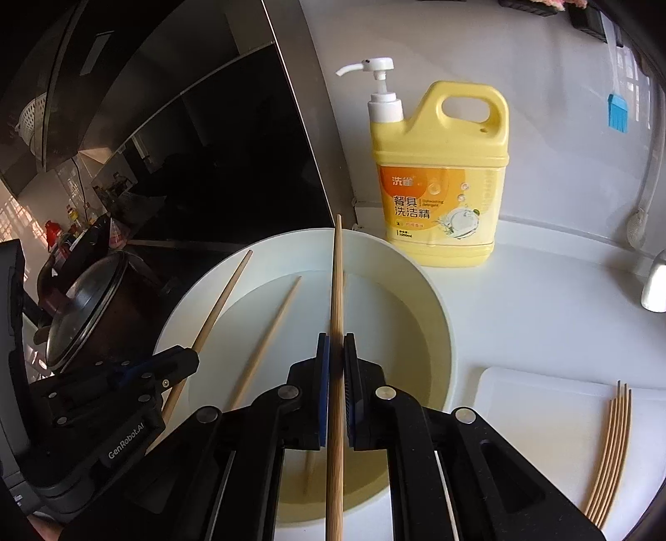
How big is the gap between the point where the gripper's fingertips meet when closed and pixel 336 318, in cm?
2.0

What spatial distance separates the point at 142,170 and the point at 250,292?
15.40 inches

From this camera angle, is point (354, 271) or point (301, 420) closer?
point (301, 420)

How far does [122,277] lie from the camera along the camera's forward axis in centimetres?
20.9

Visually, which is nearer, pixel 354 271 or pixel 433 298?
pixel 433 298

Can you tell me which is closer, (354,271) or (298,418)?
(298,418)

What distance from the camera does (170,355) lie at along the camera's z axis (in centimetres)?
12.9

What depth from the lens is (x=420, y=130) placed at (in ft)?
0.621

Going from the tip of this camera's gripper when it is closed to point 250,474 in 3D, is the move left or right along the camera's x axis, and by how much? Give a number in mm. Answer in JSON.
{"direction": "left", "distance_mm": 21}

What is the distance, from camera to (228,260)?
0.948 ft

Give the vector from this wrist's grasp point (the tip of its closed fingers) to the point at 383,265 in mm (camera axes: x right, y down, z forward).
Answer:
(48, -55, 129)

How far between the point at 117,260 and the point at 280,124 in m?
0.249

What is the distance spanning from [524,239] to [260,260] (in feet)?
1.184

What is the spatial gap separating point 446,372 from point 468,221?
163mm

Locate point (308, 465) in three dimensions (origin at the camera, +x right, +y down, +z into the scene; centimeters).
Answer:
(-2.2, 15.0, 17.3)

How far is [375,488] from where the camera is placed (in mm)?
122

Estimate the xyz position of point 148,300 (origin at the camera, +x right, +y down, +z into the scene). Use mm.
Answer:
(-236, 21, 261)

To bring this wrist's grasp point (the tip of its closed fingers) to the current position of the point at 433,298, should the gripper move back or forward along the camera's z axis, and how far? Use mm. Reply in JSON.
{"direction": "forward", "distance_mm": 67}

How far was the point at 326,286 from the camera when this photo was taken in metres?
0.296

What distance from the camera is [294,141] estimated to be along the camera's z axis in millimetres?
248

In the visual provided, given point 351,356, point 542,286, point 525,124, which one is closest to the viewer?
point 351,356

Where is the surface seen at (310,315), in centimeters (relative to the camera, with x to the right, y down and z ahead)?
(-2.6, 3.4, 27.5)

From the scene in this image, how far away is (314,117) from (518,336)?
32.8cm

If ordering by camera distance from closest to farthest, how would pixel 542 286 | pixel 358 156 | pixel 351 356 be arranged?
1. pixel 351 356
2. pixel 542 286
3. pixel 358 156

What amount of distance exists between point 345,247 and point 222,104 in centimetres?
23.3

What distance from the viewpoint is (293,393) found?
2.99 inches

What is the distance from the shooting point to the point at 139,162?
0.369 meters
